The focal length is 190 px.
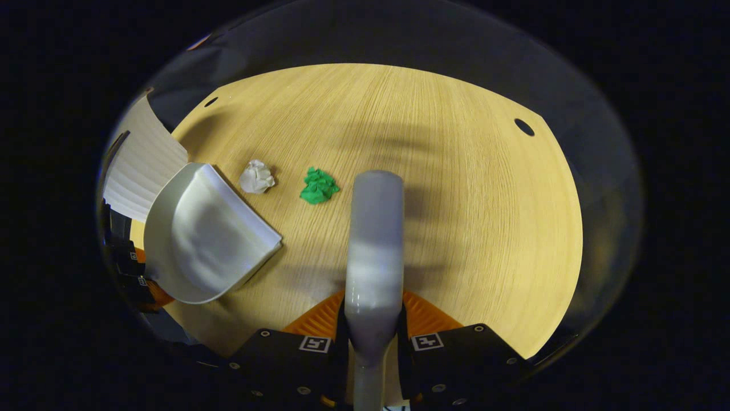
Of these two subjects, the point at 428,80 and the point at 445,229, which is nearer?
the point at 445,229

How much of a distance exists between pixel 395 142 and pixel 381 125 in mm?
36

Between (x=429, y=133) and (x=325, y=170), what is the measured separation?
0.139 metres

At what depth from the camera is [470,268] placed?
15.1 centimetres

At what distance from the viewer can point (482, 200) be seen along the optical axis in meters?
0.171

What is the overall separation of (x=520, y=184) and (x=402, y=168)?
0.167 meters

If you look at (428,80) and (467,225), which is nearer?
(467,225)

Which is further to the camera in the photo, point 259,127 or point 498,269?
point 259,127

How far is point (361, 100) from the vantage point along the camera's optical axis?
0.755 feet

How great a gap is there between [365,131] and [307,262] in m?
0.183

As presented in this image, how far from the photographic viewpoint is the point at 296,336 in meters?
0.066

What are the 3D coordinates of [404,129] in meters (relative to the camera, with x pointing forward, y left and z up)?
(0.206, -0.048, 0.114)

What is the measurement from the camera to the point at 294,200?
18.5 centimetres

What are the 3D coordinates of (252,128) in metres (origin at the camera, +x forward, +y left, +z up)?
(0.230, 0.188, 0.153)

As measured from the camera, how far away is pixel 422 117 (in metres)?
0.212

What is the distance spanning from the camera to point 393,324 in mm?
95

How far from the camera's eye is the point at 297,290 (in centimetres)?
15.6

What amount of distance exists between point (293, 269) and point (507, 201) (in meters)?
0.252

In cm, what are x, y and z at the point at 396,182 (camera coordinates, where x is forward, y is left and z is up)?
(11.6, -2.0, 2.0)

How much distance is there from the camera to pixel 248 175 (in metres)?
0.173

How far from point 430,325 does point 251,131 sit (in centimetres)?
34.3
